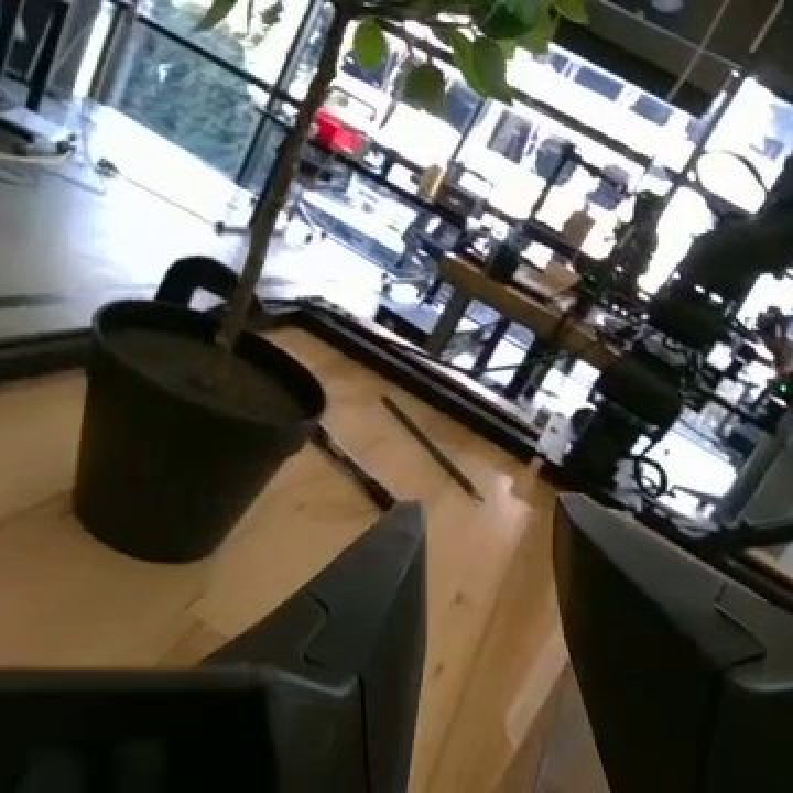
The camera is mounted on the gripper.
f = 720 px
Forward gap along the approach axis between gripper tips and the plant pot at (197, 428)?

19.3 centimeters.

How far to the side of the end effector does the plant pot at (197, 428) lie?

Left by 10.9 centimeters.

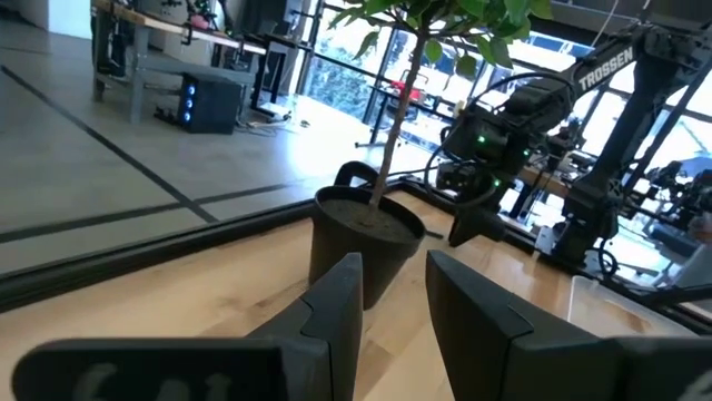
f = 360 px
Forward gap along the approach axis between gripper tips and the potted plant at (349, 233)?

20.2 centimeters.

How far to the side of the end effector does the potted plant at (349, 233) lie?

Left by 2.0 centimeters.

